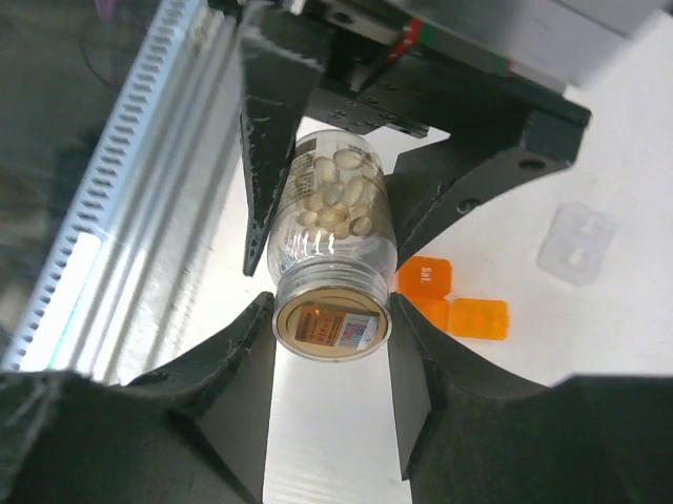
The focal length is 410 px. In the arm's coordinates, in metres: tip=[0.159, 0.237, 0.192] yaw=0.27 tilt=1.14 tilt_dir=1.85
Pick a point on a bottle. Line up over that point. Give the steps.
Bottle: pixel (332, 247)
Where the gripper would land: (334, 303)
Offset right in the picture ~ 0.000 m
Offset up in the picture ~ 0.018 m
Picture right, in the arm's axes = (cos(yaw), sin(yaw)) = (cos(0.27), sin(0.27)) = (0.964, 0.267)
Picture up, in the arm's axes = (-sin(yaw), cos(yaw)) = (-0.267, 0.964)
Move = offset right * picture right + offset up * picture up = 0.000 * (0.964, 0.267) + 0.018 * (-0.267, 0.964) = (-0.005, 0.017) m
Goal = tip + move = (0.159, 0.237) + (-0.005, 0.017) = (0.154, 0.254) m
Length of the move = sqrt((-0.005)**2 + 0.017**2) = 0.018 m
Lined up to begin with (within 0.02 m)? 0.018 < 0.02, so yes
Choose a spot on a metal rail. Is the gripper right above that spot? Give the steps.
Metal rail: pixel (103, 317)
Where the gripper would land: (334, 303)
Offset right in the picture ~ -0.188 m
Offset up in the picture ~ 0.014 m (as if seen from straight overhead; perspective puts the point's pixel below the landing spot)
Picture right, in the arm's axes = (cos(yaw), sin(yaw)) = (cos(0.27), sin(0.27)) = (0.964, 0.267)
Picture up, in the arm's axes = (-sin(yaw), cos(yaw)) = (-0.267, 0.964)
Move = offset right * picture right + offset up * picture up = -0.188 * (0.964, 0.267) + 0.014 * (-0.267, 0.964) = (-0.185, -0.037) m
Goal = tip + move = (0.159, 0.237) + (-0.185, -0.037) = (-0.026, 0.200) m
Length of the move = sqrt((-0.185)**2 + (-0.037)**2) = 0.189 m
Lined up (within 0.02 m)? 0.189 >= 0.02, so no
